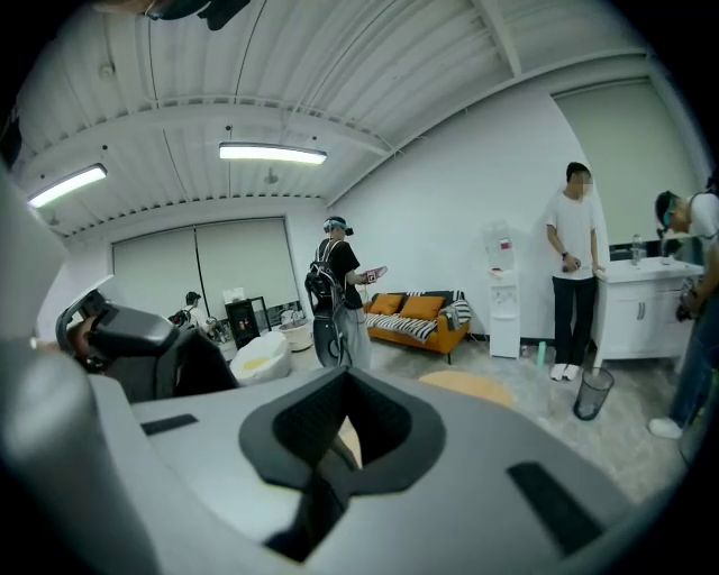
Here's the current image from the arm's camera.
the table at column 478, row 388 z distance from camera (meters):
0.60
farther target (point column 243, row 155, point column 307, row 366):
point column 307, row 366
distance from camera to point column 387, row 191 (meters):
2.25
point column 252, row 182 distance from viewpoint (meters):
2.10
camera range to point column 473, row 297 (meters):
1.63
